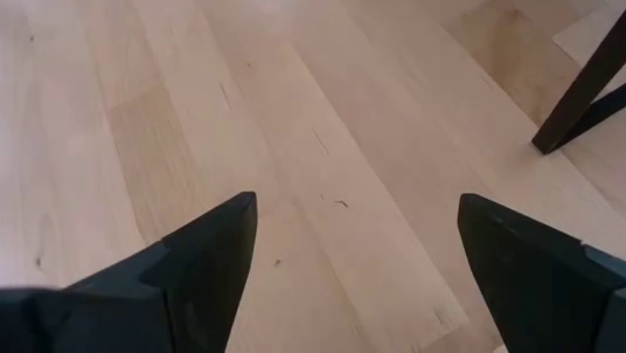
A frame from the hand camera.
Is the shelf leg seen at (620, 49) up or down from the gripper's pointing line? up
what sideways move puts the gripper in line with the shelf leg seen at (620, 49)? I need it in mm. right 90
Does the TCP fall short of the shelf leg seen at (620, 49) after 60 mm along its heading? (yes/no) No
